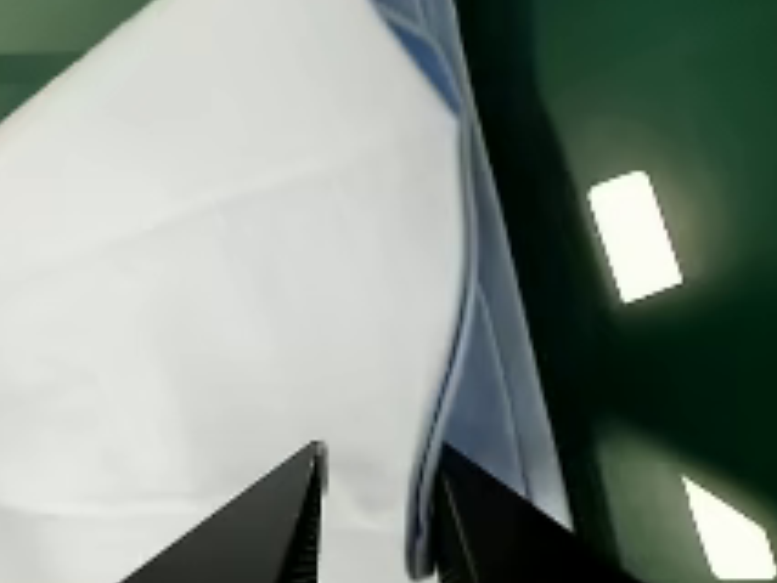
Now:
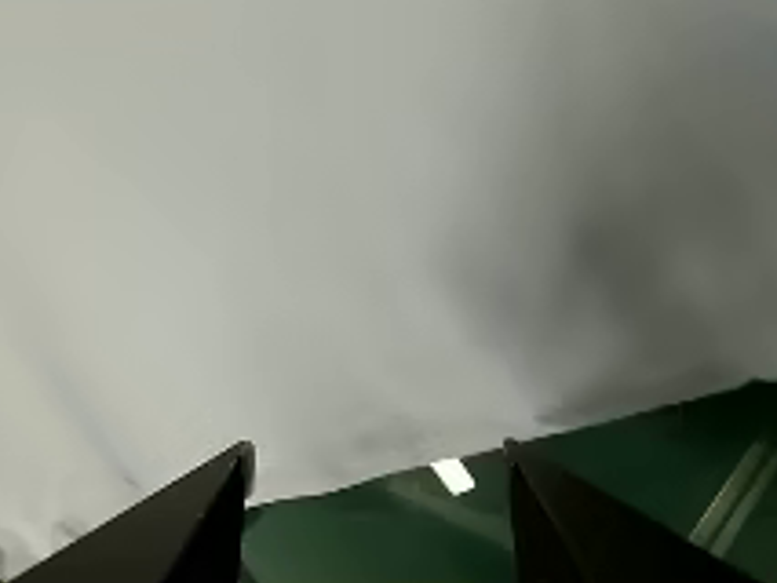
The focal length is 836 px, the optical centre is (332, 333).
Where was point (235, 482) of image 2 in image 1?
on the gripper
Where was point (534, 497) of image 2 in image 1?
on the gripper
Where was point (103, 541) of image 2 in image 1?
on the gripper
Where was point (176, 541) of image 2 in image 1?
on the gripper
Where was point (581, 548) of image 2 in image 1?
on the gripper
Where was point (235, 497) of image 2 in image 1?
on the gripper
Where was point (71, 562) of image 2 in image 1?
on the gripper
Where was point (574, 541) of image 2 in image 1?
on the gripper
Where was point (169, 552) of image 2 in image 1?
on the gripper
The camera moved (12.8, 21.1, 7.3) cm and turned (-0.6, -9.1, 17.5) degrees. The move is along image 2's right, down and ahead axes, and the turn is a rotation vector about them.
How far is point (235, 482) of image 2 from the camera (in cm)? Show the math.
Match in image 1: it moves with the camera, so can't triangulate
Depth: about 18.4 cm
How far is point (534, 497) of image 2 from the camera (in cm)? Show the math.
Match in image 1: it moves with the camera, so can't triangulate
Depth: about 16.7 cm
